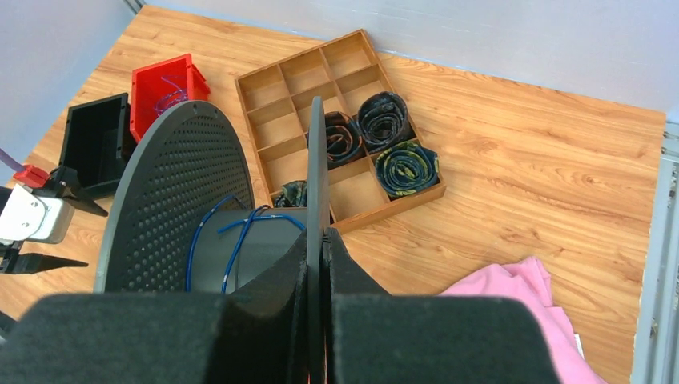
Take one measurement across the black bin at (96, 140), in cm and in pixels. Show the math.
True span ≈ 18.6 cm
Edges: (89, 102), (103, 197)
Span in the image = sqrt((103 - 89)^2 + (197 - 102)^2) = 96 px
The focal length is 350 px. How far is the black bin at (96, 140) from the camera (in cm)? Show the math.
Distance = focal length * true span / span in the image = 350 * 18.6 / 96 = 67.8 cm
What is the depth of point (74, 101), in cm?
76.3
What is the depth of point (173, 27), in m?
0.80
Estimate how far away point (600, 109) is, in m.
0.56
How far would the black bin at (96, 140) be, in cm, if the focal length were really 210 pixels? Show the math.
Distance = focal length * true span / span in the image = 210 * 18.6 / 96 = 40.7 cm
